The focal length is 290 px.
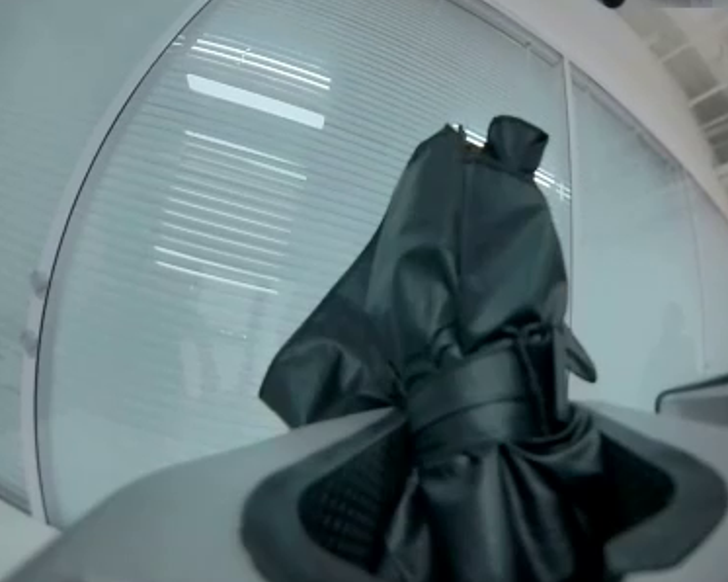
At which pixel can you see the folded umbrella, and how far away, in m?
(475, 313), 0.075 m

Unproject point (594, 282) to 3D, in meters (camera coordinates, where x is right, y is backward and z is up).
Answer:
(0.719, -0.741, 0.016)

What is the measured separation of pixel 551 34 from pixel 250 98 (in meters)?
1.358

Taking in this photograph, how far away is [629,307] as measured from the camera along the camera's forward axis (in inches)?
30.37

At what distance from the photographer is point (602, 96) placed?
91.0 cm

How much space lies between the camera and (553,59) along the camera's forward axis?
83.9 centimetres

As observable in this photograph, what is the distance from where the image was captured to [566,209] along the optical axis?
0.739 metres

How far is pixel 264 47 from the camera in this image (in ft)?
1.871

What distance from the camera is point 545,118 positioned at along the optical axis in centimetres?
76.5

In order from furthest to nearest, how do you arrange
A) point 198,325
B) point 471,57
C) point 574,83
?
point 574,83 > point 471,57 > point 198,325

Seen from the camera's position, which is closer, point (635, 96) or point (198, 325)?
point (198, 325)

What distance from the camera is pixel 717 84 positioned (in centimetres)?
104.6

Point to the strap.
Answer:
(463, 395)

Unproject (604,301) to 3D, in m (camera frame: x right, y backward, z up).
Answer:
(0.763, -0.742, -0.051)

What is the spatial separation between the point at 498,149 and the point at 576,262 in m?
0.870

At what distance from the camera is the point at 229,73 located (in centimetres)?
54.9

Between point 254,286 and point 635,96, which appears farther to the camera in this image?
point 635,96

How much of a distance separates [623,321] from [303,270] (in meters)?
1.022

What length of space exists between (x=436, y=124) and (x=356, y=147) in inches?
8.88
